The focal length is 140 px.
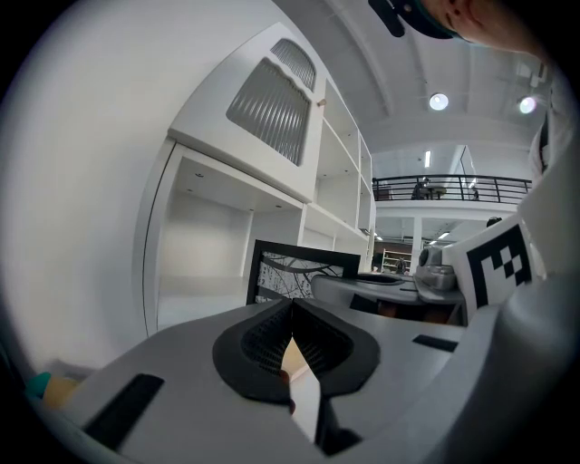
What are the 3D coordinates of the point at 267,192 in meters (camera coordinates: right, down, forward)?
(-0.044, -0.073, 0.247)

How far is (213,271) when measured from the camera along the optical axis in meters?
0.387

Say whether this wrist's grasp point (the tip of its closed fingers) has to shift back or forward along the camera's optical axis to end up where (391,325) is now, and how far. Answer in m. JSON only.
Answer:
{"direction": "back", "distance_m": 0.055}

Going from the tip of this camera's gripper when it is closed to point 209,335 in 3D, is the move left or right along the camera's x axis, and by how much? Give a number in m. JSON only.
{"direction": "left", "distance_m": 0.046}

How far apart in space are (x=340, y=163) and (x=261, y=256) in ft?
2.014

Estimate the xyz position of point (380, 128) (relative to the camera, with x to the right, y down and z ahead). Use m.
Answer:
(1.636, -1.913, 1.900)

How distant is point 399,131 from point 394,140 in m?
0.235

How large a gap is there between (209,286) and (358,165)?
819 mm

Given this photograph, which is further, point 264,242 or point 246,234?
point 246,234

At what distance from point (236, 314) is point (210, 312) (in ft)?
0.625

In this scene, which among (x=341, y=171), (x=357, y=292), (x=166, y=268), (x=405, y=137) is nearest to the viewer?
(x=357, y=292)

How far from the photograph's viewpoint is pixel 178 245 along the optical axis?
12.30 inches

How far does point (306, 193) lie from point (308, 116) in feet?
0.720

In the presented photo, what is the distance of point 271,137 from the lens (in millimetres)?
225

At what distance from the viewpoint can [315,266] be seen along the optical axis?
0.504 ft

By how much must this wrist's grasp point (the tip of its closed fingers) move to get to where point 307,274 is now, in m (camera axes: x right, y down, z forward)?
(0.011, -0.003, 0.048)

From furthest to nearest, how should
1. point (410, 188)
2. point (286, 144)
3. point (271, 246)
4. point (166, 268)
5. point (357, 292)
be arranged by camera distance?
point (410, 188) > point (166, 268) > point (286, 144) > point (271, 246) > point (357, 292)

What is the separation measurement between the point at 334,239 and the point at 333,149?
2.113ft

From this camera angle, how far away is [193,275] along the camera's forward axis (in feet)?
1.122

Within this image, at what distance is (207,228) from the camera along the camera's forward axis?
0.372 meters

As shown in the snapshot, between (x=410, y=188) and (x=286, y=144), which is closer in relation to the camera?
(x=286, y=144)

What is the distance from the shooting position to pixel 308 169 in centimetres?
30.2

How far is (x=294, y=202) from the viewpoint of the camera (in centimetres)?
29.9

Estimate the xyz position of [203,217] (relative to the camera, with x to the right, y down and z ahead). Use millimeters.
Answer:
(-258, -43, 360)

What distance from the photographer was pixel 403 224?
382.1 cm

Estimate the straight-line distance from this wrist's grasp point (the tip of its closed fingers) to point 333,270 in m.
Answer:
0.052

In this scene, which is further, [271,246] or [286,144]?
[286,144]
